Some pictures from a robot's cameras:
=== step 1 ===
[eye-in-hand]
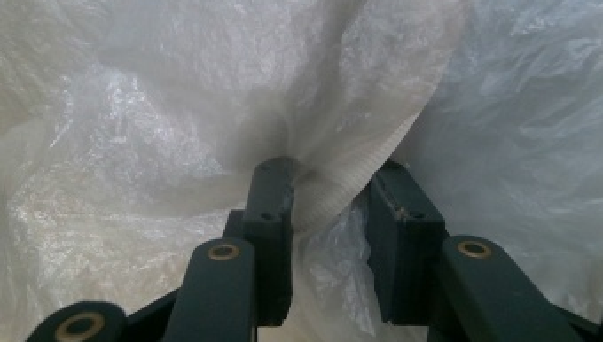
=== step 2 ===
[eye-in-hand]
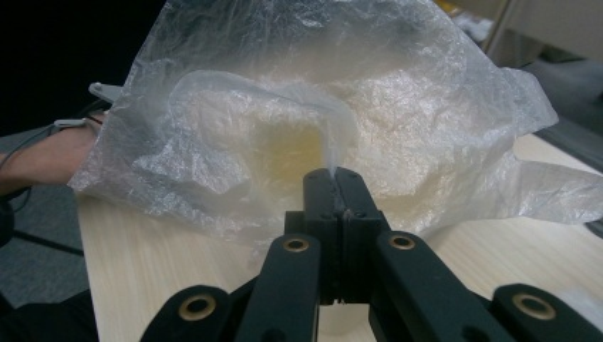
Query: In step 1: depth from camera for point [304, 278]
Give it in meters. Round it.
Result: 0.09
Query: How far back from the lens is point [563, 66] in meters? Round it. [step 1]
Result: 0.09
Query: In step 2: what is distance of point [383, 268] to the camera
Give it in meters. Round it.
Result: 0.07
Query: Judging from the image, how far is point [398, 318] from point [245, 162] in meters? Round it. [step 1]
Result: 0.06
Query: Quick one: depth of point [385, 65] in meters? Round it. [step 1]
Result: 0.09
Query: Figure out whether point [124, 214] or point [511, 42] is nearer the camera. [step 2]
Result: point [124, 214]
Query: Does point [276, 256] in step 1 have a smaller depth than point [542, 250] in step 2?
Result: yes
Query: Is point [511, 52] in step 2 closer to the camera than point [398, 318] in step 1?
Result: no
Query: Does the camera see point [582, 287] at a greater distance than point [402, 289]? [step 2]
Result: yes
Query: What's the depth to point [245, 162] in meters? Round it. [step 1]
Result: 0.12
